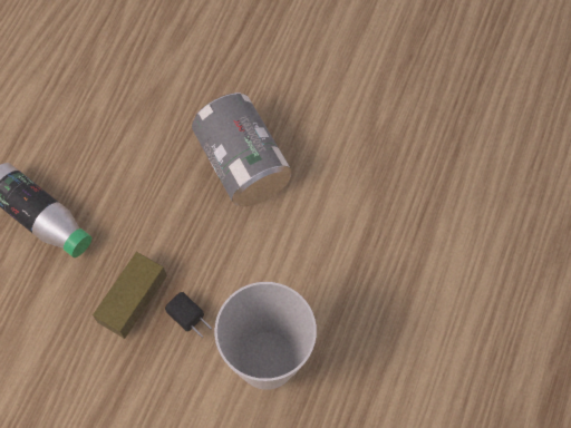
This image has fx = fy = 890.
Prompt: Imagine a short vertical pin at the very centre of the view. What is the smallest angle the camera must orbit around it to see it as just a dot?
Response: Approximately 22°

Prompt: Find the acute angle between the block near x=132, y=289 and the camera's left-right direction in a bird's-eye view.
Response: Approximately 60°

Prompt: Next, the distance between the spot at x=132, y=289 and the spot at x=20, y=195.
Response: Approximately 16 centimeters

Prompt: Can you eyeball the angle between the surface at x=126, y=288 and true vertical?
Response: Approximately 90°

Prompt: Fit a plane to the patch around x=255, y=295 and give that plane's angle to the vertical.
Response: Approximately 7°

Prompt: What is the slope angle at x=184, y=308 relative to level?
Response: Approximately 1°

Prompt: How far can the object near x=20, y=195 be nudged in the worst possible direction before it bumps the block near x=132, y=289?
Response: Approximately 5 centimeters

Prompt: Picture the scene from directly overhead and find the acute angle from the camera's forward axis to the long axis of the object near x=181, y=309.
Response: Approximately 48°

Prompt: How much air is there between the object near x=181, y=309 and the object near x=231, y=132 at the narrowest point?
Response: Approximately 11 centimeters

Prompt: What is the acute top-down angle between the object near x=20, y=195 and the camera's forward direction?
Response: Approximately 53°

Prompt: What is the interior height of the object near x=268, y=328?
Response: Approximately 12 centimeters

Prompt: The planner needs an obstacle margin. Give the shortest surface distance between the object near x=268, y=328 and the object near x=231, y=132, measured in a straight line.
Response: Approximately 13 centimeters

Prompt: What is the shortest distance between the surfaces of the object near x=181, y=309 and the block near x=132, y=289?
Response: Approximately 2 centimeters

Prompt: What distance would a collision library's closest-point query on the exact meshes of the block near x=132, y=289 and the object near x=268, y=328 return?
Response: Approximately 11 centimeters

